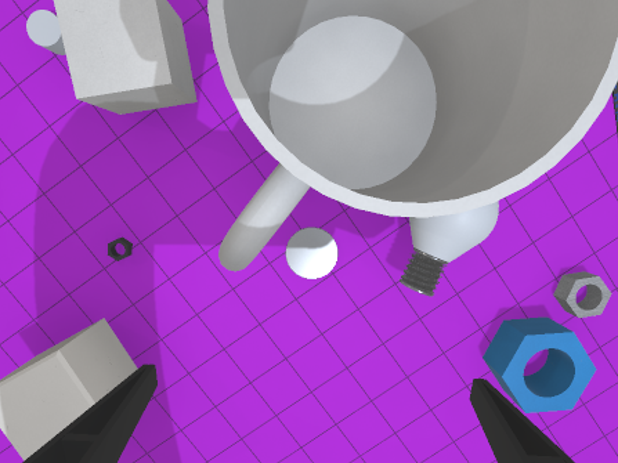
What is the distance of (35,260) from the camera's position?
0.193 m

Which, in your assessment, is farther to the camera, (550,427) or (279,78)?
(550,427)

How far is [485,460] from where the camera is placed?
0.696 ft

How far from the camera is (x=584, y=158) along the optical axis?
19.2cm

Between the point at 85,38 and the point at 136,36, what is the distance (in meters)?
0.019

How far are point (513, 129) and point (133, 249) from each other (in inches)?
6.67

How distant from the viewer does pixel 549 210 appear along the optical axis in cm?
19.5

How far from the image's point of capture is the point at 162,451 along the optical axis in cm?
20.8

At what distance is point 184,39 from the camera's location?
18.0 centimetres

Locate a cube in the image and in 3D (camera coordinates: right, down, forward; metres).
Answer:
(125,49), at (-0.068, -0.068, 0.147)

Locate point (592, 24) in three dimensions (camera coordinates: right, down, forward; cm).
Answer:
(6.1, -4.4, 8.5)

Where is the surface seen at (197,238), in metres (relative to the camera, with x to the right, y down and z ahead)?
(-0.055, 0.003, 0.193)

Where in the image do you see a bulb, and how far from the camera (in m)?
(444, 243), 0.164 m

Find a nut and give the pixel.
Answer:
(115, 253)

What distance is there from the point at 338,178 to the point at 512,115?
8.8 centimetres

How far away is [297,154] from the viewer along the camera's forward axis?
0.185 m

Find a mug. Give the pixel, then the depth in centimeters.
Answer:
[414, 80], 18.2 centimeters

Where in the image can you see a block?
[57,387]

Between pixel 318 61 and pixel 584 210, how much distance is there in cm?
14.8

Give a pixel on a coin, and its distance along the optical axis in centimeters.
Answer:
(311, 253), 19.3 centimeters

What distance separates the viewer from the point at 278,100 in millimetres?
182

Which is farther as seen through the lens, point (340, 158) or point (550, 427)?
point (550, 427)
